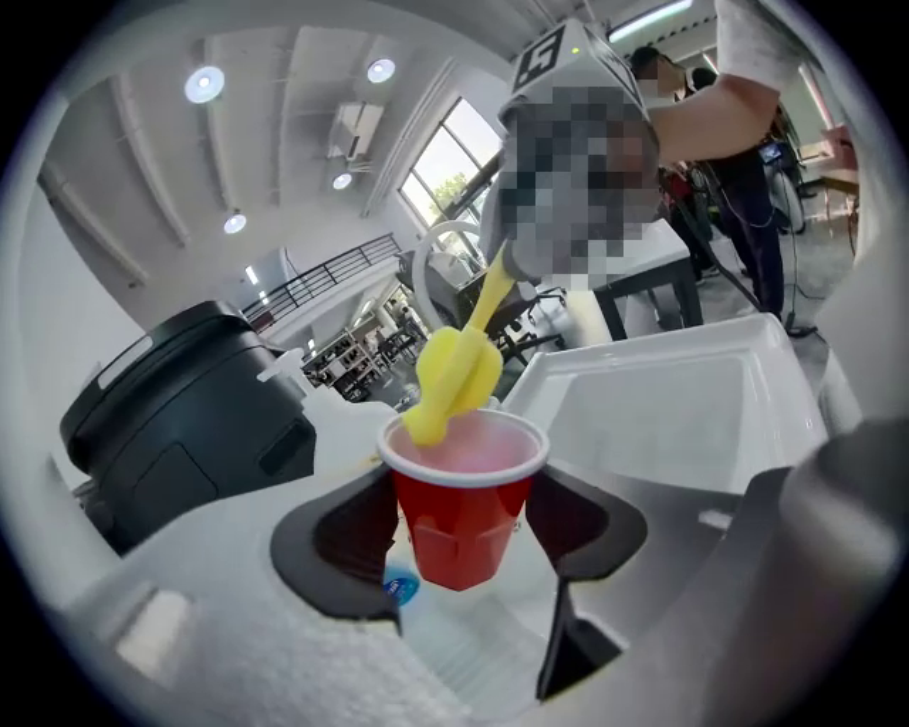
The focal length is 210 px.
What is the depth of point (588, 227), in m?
0.08
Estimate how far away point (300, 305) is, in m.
4.38
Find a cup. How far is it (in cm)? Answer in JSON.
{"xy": [462, 490], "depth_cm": 5.5}
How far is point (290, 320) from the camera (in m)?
4.20
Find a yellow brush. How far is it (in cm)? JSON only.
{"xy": [459, 367], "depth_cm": 8.6}
